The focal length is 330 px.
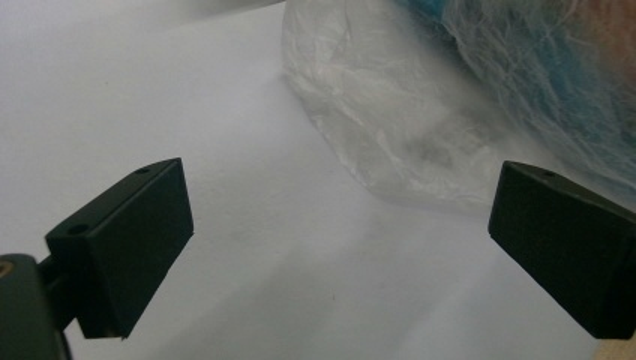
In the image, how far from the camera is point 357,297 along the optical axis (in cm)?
13.5

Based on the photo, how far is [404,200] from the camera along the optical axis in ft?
0.542

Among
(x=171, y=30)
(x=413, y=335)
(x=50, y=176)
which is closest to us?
(x=413, y=335)

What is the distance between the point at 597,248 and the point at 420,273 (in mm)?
83

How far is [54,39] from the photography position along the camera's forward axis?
0.732 ft

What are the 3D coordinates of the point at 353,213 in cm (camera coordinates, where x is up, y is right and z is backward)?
(-1.6, 1.7, -15.9)

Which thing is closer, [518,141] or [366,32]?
[518,141]

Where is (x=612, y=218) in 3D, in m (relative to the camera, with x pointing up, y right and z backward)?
(-0.007, 0.058, -0.063)

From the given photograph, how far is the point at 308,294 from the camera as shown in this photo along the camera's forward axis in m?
0.134

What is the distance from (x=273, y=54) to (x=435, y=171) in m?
0.139

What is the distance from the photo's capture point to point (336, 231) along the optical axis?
15.2 centimetres

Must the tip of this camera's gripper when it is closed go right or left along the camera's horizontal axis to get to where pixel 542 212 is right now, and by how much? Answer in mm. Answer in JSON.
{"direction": "right", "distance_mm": 45}

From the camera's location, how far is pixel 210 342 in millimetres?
121

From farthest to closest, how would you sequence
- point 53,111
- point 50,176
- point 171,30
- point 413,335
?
point 171,30 > point 53,111 > point 50,176 > point 413,335

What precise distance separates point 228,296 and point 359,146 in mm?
103

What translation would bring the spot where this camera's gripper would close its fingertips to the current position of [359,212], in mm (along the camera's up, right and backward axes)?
(-14, 10, -48)

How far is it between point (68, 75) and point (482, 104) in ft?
0.871

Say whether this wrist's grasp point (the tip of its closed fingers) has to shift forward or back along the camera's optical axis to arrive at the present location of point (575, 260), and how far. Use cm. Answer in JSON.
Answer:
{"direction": "back", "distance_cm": 4.1}

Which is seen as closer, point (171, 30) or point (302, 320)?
point (302, 320)

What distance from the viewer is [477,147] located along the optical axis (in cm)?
19.1

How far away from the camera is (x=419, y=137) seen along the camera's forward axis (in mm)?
192

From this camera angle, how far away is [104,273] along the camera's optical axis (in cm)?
6.3

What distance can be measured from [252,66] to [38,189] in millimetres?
138

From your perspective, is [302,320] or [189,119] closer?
[302,320]

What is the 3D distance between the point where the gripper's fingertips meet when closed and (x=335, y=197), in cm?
5.3

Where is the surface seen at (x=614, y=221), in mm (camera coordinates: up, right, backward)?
(-8, 58, -63)
